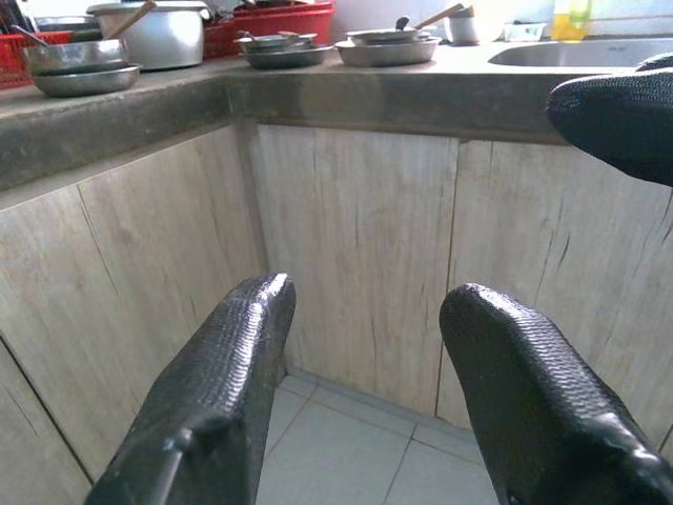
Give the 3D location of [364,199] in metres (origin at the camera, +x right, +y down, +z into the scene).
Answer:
(0.043, -0.094, 0.777)

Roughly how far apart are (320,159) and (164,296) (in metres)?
0.36

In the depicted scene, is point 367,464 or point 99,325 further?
point 367,464

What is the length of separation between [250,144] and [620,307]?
693 mm

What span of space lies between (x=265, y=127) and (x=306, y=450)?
0.69 meters

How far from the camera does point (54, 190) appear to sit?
21.45 inches

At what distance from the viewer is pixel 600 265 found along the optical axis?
0.63 m

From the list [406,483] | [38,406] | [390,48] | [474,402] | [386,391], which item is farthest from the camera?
[386,391]

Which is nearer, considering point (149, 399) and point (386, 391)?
point (149, 399)

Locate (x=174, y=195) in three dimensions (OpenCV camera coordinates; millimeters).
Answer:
(-277, -94, 713)

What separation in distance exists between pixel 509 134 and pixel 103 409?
739 millimetres

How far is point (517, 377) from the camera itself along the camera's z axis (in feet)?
0.23

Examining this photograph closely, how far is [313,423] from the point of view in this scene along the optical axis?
101.4cm

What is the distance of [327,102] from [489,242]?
350mm

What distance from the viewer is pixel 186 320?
2.595ft

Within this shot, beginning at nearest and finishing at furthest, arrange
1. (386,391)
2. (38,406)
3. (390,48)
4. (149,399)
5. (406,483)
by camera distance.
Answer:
1. (149,399)
2. (38,406)
3. (390,48)
4. (406,483)
5. (386,391)

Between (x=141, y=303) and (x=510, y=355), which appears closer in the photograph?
(x=510, y=355)

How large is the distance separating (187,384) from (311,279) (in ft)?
2.89

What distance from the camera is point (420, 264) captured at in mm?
790

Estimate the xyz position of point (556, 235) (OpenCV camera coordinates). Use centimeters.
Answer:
(32.4, -2.4, 64.3)

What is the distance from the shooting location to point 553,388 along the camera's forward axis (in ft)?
0.20

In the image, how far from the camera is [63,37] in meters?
0.82

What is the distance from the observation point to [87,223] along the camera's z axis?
23.33 inches
